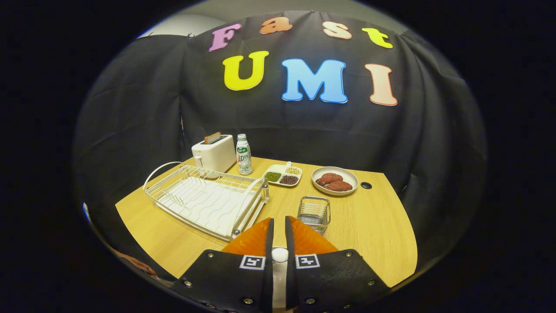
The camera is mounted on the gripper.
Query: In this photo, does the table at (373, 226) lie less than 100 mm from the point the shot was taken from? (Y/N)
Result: N
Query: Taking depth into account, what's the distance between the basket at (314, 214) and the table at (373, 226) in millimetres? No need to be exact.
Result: 196 mm
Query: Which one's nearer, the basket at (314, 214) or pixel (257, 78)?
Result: The basket at (314, 214)
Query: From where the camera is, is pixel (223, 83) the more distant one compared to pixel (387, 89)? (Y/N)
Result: Y
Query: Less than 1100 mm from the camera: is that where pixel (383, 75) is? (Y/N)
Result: Y
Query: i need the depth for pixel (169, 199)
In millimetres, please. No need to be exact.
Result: 381 mm
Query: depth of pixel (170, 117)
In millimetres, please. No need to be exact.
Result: 767 mm
